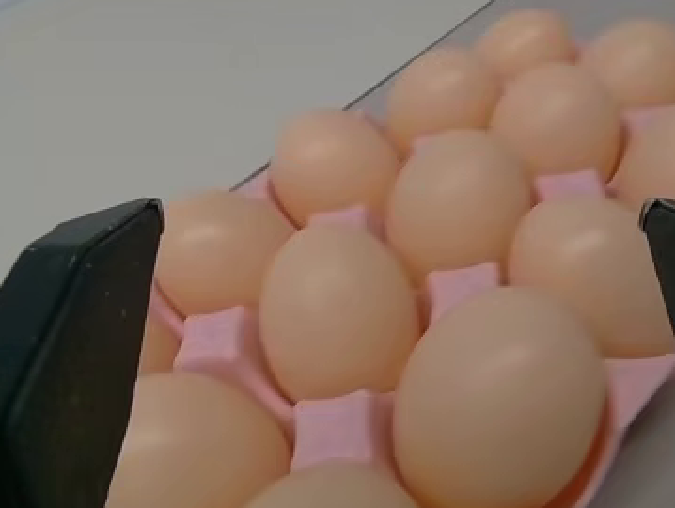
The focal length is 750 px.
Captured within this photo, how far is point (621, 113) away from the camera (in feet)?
0.72

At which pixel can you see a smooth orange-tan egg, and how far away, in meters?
(495, 405), 0.143 meters

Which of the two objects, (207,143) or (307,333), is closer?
(307,333)

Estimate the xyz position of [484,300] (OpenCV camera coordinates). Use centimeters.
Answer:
(3.1, 1.0, 15.8)

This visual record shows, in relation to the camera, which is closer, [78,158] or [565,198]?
[565,198]

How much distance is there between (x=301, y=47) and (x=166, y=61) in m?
0.08

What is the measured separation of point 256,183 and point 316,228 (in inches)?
2.01

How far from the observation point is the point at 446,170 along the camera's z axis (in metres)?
0.19

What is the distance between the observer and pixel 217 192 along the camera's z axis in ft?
0.68

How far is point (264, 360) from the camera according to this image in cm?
17.4

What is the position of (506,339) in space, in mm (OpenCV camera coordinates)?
(33, 17, 148)

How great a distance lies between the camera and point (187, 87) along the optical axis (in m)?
0.37

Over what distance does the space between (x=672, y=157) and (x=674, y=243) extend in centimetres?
10.1

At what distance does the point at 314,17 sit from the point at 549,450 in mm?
318

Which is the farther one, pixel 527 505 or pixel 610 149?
pixel 610 149

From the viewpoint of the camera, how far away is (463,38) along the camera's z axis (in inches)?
13.84

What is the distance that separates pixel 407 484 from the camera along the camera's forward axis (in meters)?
0.15

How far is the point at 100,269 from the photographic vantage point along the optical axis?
7.8cm
